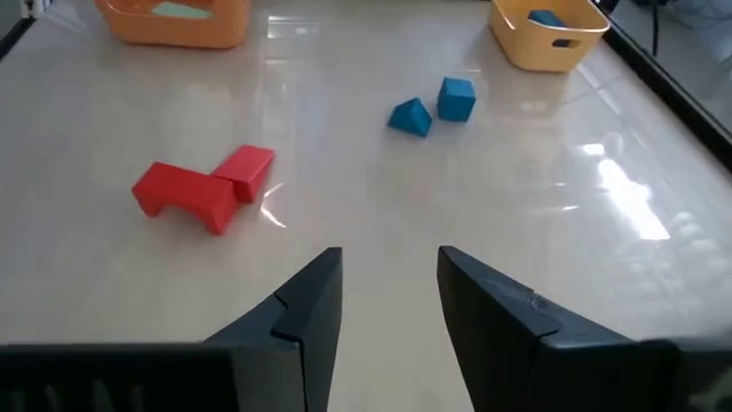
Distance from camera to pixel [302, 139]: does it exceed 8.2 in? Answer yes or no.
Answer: Yes
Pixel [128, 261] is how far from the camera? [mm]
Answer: Looks like 250 mm.
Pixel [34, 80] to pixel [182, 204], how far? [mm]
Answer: Just about 245 mm.
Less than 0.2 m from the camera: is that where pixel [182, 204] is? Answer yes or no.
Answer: No
